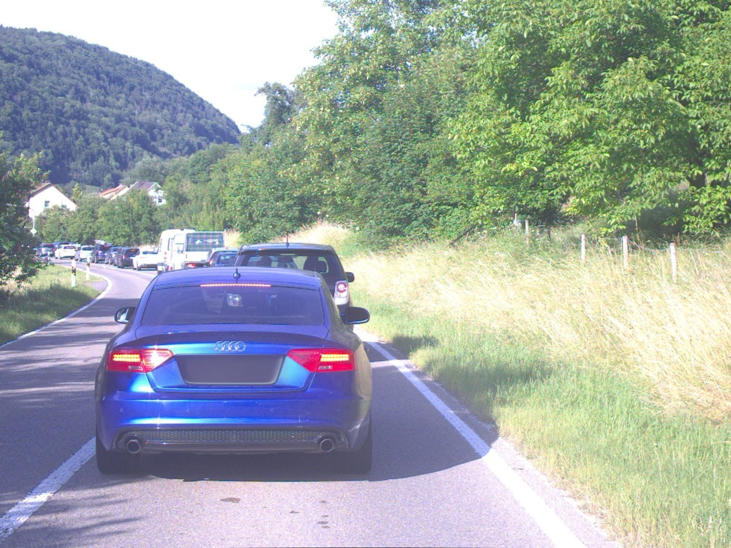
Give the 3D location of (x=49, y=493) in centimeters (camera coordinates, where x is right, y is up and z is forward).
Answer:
(-195, -135, 968)

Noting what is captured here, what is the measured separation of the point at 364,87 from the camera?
213 feet

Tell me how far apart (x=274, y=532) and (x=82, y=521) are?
3.73 ft

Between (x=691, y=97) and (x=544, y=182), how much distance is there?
7004 millimetres

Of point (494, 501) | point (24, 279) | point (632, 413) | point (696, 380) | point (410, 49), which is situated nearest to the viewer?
point (494, 501)

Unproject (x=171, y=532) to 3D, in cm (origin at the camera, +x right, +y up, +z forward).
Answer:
(-104, -138, 839)

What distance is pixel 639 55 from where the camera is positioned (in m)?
33.8

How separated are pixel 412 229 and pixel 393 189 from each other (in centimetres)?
186

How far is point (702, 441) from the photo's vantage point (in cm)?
1095

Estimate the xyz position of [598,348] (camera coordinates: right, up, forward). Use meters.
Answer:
(2.77, -0.88, 18.62)

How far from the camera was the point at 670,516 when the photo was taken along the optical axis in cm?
806

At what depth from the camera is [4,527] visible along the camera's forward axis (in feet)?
28.4

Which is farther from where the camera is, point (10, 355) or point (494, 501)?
point (10, 355)

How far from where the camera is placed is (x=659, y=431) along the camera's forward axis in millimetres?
12439

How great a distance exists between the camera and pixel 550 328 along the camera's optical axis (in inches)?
863

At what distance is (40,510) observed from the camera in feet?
29.8

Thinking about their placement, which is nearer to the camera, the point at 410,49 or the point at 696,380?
the point at 696,380

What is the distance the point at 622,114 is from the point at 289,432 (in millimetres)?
21197

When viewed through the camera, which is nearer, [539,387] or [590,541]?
[590,541]

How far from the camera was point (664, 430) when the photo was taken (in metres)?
12.2

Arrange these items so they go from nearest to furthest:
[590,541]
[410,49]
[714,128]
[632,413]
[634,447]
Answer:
1. [590,541]
2. [634,447]
3. [632,413]
4. [714,128]
5. [410,49]

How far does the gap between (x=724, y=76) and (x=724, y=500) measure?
2189 cm

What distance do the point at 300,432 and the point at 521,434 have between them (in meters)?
3.96
